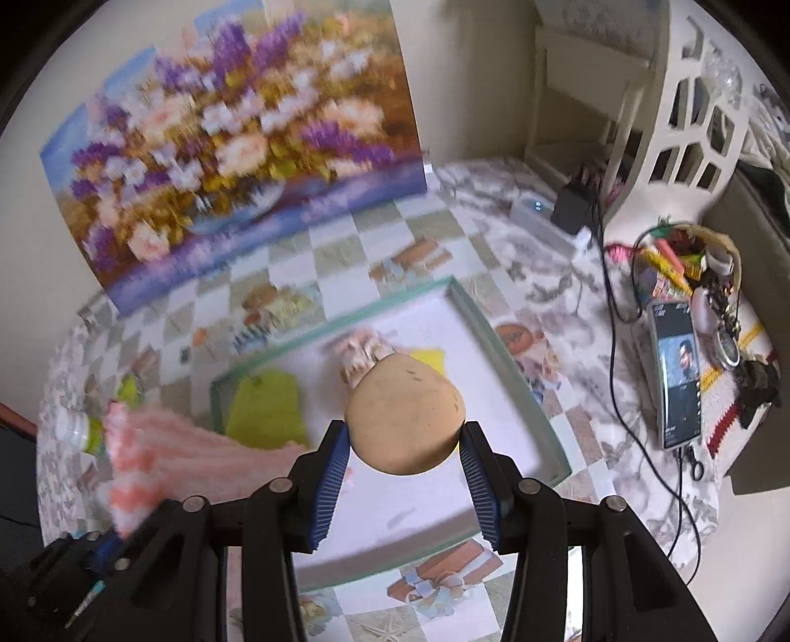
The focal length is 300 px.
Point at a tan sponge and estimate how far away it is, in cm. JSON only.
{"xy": [405, 415], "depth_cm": 11.5}
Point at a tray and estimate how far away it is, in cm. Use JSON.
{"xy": [474, 316], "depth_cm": 31.2}
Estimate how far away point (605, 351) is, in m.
0.29
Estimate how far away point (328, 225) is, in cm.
41.2
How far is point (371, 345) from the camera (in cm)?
26.7
